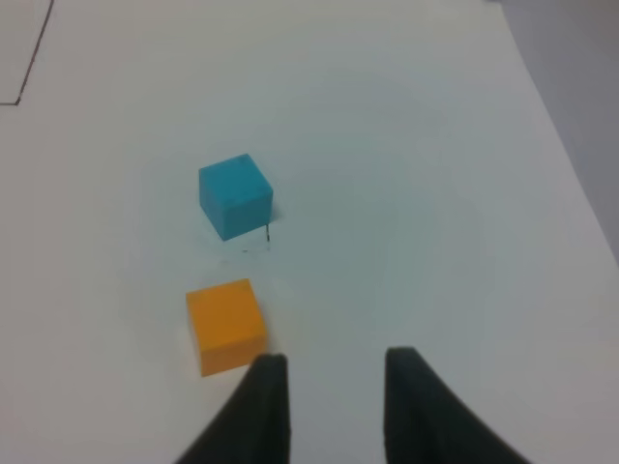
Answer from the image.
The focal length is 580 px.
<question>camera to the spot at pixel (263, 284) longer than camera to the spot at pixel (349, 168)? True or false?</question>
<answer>false</answer>
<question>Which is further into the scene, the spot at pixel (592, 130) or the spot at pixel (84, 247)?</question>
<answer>The more distant is the spot at pixel (592, 130).</answer>
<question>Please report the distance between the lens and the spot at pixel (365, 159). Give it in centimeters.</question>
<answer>Roughly 50.5 centimetres.</answer>
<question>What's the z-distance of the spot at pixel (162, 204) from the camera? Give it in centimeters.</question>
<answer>45.1 centimetres or so.</answer>
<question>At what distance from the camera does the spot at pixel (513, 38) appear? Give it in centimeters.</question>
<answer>Looks like 64.4 centimetres.</answer>
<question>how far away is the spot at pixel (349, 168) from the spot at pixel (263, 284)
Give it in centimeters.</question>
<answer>Best guess: 14.1 centimetres.</answer>
